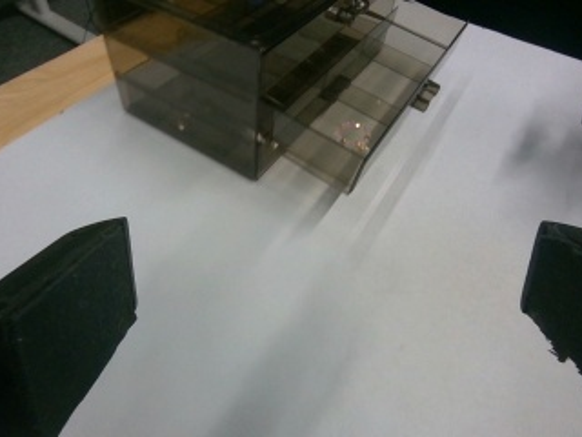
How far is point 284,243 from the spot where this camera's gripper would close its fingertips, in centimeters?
15.2

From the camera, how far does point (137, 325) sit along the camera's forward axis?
0.22 m

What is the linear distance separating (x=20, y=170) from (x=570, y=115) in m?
0.48

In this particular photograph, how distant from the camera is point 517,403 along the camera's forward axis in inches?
8.53

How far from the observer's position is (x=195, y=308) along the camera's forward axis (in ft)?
0.76

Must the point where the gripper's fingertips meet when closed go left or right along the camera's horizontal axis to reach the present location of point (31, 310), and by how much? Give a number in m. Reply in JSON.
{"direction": "left", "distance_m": 0.048}

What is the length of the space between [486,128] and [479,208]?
0.333 ft

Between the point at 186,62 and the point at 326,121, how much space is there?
129 mm

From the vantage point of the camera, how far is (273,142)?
10.45 inches

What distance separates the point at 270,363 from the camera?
8.53 inches

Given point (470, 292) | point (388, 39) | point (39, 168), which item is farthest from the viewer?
point (388, 39)

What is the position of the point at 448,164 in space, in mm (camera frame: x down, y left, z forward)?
(-44, -130, 327)

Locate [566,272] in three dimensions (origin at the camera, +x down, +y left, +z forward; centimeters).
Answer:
(1.0, -5.3, 7.6)

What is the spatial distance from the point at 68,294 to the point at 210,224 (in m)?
0.20

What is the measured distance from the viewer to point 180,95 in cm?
27.3

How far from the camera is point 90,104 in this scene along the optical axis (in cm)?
32.8

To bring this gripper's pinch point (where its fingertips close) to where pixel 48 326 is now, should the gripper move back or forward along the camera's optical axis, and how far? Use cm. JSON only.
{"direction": "back", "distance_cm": 5.2}

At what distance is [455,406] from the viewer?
21.2 cm

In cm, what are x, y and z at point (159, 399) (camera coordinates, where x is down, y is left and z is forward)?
(9.2, 6.7, 20.0)

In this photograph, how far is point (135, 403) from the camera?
0.650 feet

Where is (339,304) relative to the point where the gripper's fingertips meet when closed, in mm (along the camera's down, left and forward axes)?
(45, -20, 128)

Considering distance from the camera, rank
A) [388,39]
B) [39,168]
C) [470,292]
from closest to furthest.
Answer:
[470,292], [39,168], [388,39]

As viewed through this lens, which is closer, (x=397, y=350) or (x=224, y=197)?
(x=397, y=350)

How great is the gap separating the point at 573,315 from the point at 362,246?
7.63 inches

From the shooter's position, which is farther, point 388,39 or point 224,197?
point 388,39

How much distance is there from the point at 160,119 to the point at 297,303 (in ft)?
0.58

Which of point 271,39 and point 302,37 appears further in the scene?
point 302,37
